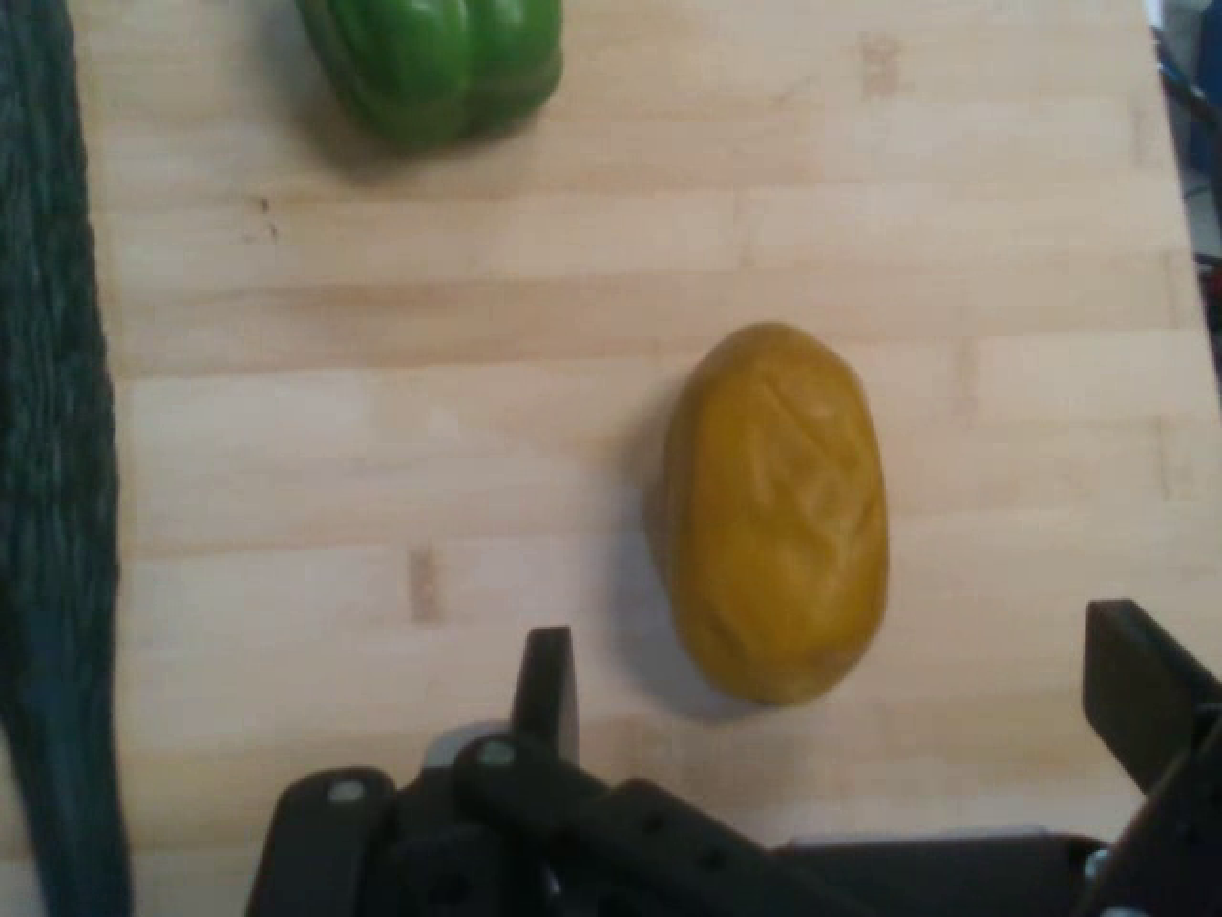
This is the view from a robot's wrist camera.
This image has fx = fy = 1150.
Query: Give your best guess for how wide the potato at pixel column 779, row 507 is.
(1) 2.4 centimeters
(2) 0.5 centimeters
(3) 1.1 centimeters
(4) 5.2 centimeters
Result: 4
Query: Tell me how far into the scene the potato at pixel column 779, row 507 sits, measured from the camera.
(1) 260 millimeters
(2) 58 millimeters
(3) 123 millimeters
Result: 1
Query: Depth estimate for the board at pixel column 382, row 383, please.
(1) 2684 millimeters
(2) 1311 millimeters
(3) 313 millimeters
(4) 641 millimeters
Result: 3
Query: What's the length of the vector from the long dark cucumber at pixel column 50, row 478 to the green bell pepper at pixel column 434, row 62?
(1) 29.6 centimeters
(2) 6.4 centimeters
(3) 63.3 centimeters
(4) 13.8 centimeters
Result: 4
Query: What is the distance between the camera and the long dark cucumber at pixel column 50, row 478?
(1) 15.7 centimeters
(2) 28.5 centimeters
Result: 2
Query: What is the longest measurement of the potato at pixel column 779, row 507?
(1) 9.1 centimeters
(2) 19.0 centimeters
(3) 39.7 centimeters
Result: 1
